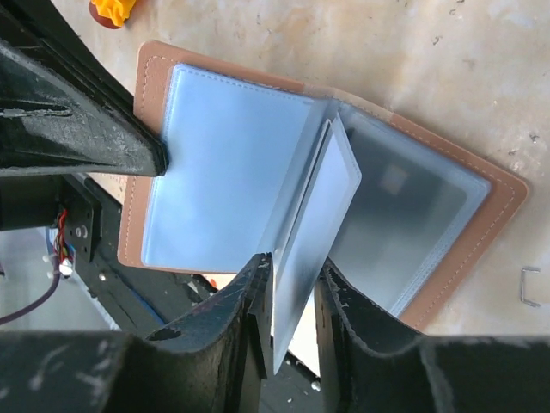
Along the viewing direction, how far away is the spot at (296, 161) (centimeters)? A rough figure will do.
15
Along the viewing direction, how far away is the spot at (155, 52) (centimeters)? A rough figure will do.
13
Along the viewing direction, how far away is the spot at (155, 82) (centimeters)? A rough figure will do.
13
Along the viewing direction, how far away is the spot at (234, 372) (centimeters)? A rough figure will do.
7
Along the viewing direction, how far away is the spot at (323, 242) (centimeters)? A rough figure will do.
11
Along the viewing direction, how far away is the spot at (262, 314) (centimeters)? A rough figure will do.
11
